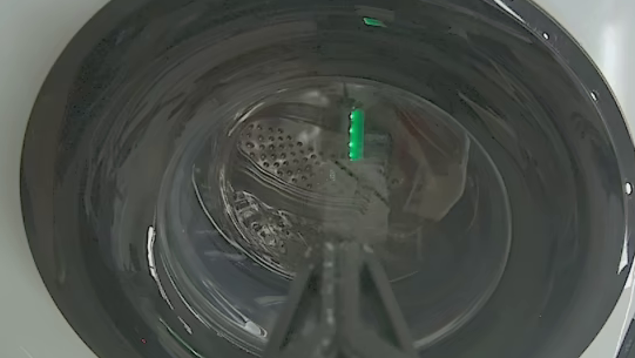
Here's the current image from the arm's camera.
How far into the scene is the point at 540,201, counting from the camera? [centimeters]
44.9 cm
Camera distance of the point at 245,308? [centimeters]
57.2 cm
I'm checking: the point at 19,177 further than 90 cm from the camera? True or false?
false
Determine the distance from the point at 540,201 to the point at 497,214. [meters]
0.042 m
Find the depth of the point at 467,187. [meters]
0.482 m
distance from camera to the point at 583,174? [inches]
16.6 in
